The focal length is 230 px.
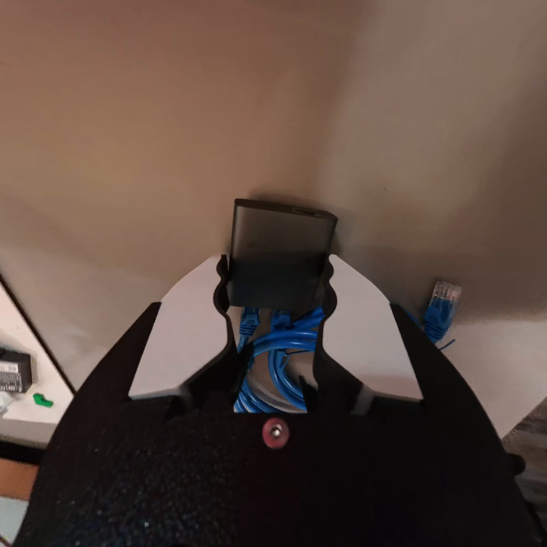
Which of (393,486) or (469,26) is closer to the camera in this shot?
(393,486)

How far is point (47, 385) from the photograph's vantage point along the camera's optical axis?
0.755 ft

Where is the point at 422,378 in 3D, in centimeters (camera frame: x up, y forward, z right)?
(-3.0, 6.5, 4.2)

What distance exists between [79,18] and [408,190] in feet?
0.576

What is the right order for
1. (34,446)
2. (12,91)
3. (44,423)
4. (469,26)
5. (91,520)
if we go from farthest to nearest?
1. (34,446)
2. (44,423)
3. (12,91)
4. (469,26)
5. (91,520)

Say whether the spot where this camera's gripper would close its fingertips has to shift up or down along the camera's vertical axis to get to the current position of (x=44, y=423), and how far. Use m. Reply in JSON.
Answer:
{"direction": "down", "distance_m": 0.188}

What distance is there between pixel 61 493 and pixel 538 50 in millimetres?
206

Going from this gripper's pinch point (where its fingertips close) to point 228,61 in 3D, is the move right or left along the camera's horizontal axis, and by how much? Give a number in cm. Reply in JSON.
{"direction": "left", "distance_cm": 2.1}

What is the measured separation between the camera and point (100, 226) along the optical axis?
150mm

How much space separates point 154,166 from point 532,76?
0.596ft

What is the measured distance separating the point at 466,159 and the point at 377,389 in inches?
4.80

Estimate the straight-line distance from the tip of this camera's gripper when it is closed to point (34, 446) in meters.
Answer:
0.429

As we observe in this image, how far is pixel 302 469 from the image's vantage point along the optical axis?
0.044 metres

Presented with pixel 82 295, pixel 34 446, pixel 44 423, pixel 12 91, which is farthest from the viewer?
pixel 34 446

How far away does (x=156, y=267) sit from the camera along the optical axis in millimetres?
160

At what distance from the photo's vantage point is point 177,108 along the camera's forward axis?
0.116 m

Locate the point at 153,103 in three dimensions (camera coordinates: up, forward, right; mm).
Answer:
(86, 116, -60)

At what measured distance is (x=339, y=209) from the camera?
130mm

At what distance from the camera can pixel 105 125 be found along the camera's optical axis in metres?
0.122

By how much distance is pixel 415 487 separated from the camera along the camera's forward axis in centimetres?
4.2

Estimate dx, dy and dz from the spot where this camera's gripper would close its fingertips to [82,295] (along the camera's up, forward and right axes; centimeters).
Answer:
(-2.6, 3.4, -14.9)

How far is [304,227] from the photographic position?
0.116 meters

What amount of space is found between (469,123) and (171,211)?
0.526ft

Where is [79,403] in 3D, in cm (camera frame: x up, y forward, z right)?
(-3.3, 5.8, -4.9)

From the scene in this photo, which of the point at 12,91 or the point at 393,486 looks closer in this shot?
the point at 393,486

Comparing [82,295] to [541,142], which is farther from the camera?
[82,295]

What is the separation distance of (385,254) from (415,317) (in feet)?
0.178
